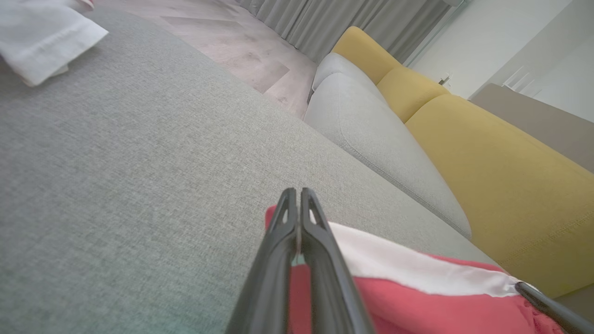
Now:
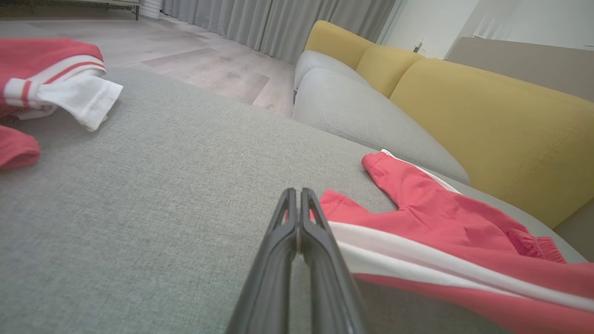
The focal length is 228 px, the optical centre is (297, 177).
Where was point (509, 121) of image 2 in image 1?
[527, 184]
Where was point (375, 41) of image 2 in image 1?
[402, 61]
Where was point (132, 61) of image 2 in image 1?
[152, 13]
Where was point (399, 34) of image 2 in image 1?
[428, 62]
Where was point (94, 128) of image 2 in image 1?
[36, 82]
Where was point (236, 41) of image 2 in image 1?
[265, 23]
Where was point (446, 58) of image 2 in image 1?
[470, 100]
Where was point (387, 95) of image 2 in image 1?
[403, 120]
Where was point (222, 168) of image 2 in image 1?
[212, 185]
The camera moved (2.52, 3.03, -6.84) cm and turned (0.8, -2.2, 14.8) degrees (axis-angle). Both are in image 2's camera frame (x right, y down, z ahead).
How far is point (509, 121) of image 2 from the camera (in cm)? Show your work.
In image 1: (527, 184)
Lens distortion: too large to triangulate
Depth by eye ≈ 70.8 cm
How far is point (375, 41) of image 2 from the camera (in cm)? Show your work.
In image 1: (402, 61)
Lens distortion: small
Without the rotation = (402, 61) rotated by (-0.8, 2.2, -14.8) degrees = (379, 39)
Shift in x = 379 − 375 = 4 px, too small to triangulate
Depth by eye ≈ 322.4 cm
